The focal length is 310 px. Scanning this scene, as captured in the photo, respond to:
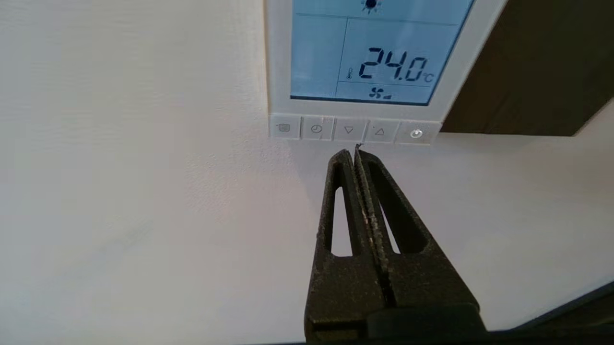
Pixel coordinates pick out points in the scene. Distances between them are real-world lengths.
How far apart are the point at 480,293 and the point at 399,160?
0.806 ft

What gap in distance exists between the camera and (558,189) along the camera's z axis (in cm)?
21.3

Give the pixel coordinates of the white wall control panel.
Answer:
(277, 57)

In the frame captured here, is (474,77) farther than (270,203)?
No

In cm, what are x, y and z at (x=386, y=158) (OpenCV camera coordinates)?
(4.6, -1.0, 18.2)

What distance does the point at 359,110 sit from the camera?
0.120 m

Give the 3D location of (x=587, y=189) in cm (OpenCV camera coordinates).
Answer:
(19.6, 0.9, 21.5)

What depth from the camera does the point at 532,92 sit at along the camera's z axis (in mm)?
134

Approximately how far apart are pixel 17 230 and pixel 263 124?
196 millimetres

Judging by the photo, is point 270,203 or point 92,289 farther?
point 92,289

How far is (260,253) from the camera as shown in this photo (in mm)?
255

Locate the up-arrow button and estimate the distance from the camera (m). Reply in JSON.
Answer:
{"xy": [380, 131], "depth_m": 0.126}

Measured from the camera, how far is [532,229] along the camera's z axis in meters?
0.251

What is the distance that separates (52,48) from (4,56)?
2.1 cm

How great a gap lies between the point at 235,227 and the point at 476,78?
0.176 m

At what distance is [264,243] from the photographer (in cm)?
24.3

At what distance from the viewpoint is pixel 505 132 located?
0.154 meters

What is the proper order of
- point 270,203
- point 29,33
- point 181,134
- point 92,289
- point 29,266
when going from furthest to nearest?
point 92,289 → point 29,266 → point 270,203 → point 181,134 → point 29,33

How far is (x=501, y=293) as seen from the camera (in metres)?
0.343
